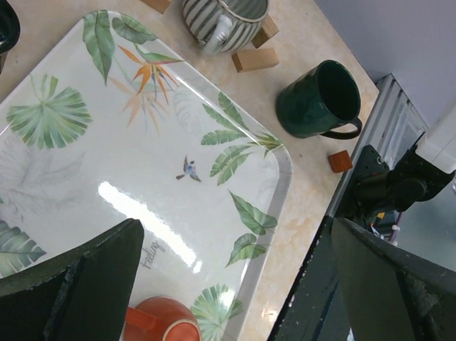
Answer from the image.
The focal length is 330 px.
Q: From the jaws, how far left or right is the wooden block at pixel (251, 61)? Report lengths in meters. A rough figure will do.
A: Looks like 0.02 m to the right.
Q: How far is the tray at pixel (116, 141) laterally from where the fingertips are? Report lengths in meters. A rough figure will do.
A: 0.12 m to the left, approximately.
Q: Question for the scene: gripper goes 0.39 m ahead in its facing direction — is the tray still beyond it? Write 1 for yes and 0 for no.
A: 0
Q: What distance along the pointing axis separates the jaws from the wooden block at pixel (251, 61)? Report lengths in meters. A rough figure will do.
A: Roughly 0.35 m ahead of the tips.
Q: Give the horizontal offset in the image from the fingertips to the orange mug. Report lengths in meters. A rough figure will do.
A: Probably 0.06 m to the left.
